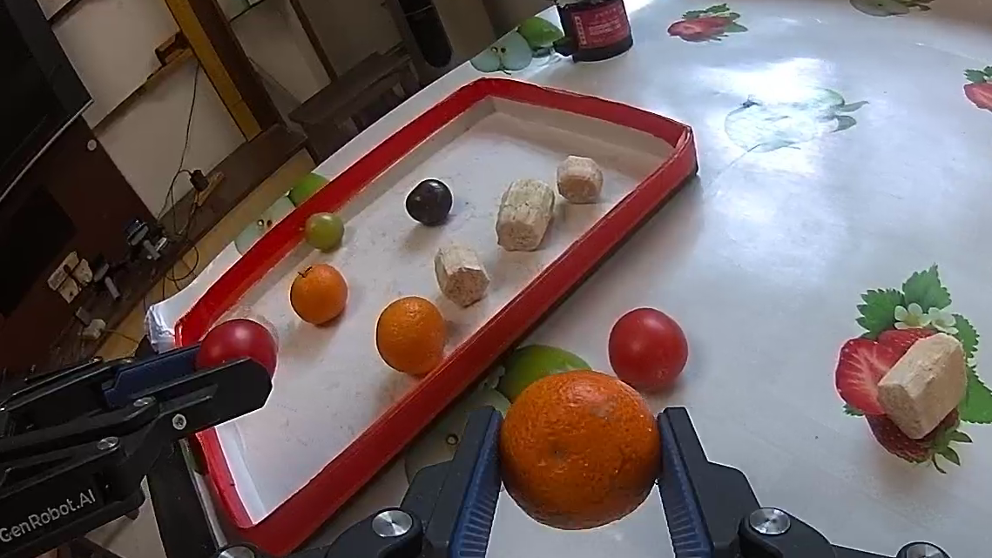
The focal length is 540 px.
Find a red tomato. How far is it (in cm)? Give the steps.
Pixel: (646, 342)
Opposite edges: (612, 327), (681, 370)
Size in the image = √((681 - 612)² + (370 - 327)²) = 81 px
Physical size ≈ 3.1 cm
Distance = focal length × physical size / size in the image = 540 × 3.1 / 81 = 20.7 cm
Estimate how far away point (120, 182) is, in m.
1.449
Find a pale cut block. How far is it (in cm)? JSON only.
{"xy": [927, 381], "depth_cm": 15.3}
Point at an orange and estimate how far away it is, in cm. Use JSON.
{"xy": [578, 440], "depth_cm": 10.5}
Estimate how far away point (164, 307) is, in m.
0.322
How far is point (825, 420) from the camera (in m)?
0.185
